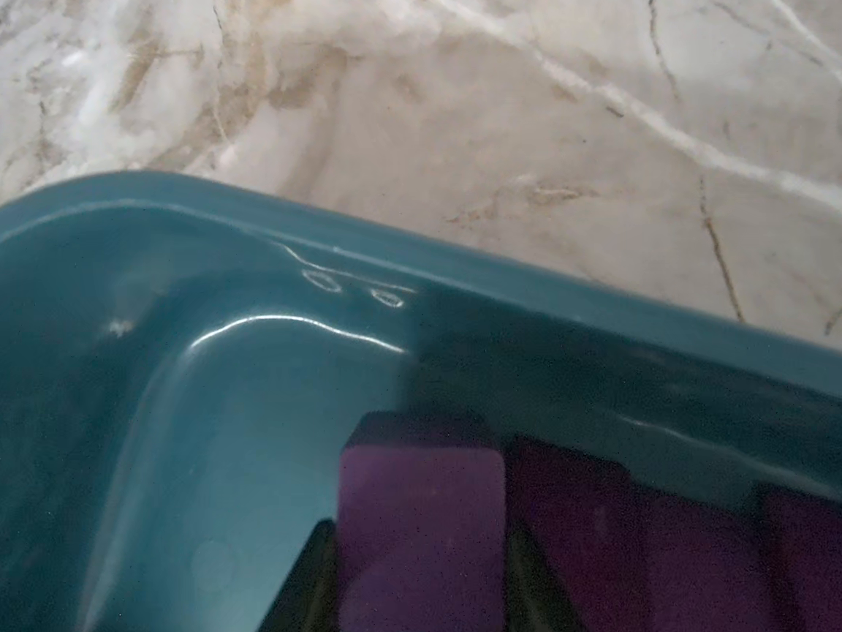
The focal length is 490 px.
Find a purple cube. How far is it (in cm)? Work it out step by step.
Position in the image: (420, 483)
Opposite edges: (335, 523), (505, 529)
Apparent span = sqrt((505 - 335)**2 + (529 - 523)**2) = 170 px
Physical span ~ 3.1 cm
Depth = focal length * physical span / apparent span = 490 * 3.1 / 170 = 8.9 cm
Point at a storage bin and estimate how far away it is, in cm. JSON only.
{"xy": [34, 284], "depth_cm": 9.0}
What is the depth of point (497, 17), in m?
0.14
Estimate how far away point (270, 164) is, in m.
0.15
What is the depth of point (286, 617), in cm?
7.0
